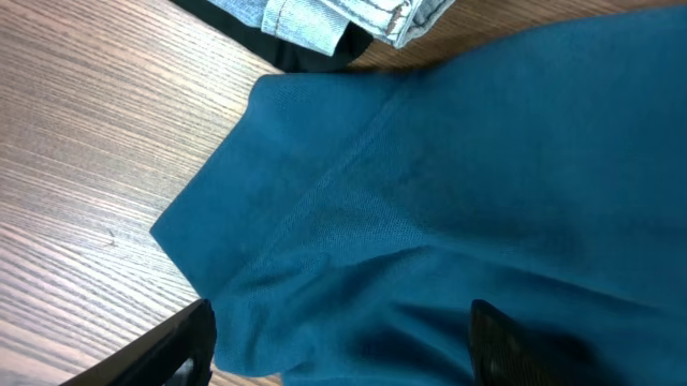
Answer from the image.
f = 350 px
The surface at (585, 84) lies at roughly 19.8 cm from the camera.
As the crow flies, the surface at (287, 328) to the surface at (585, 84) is 22.5 cm.
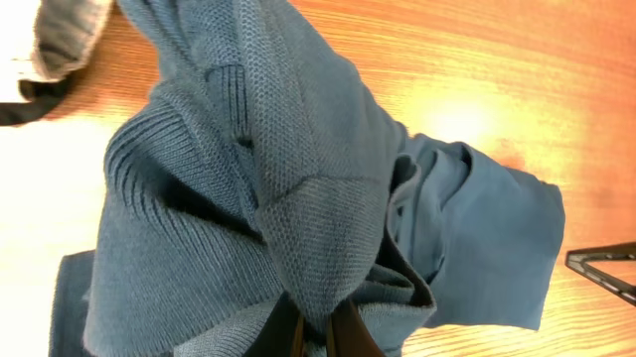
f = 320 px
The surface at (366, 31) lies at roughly 27.8 cm from the camera.
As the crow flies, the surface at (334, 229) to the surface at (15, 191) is 23.2 cm.
